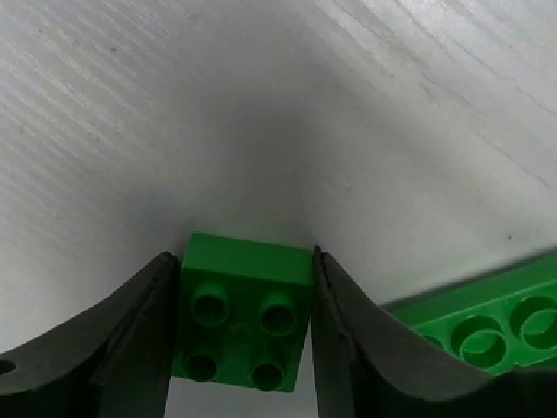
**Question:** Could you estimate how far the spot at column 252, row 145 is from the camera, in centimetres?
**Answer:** 13.9cm

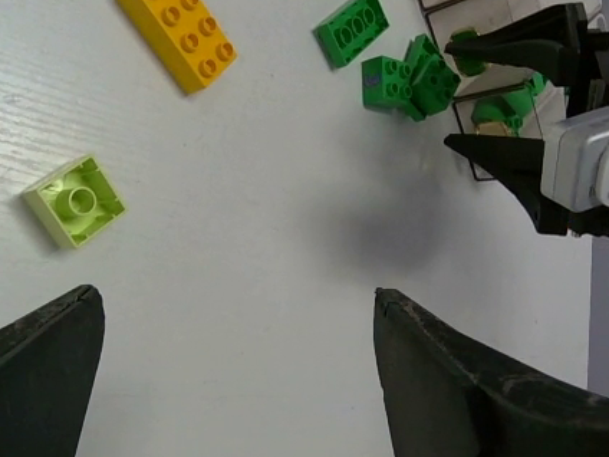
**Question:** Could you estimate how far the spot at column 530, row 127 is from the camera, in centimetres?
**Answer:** 47.8cm

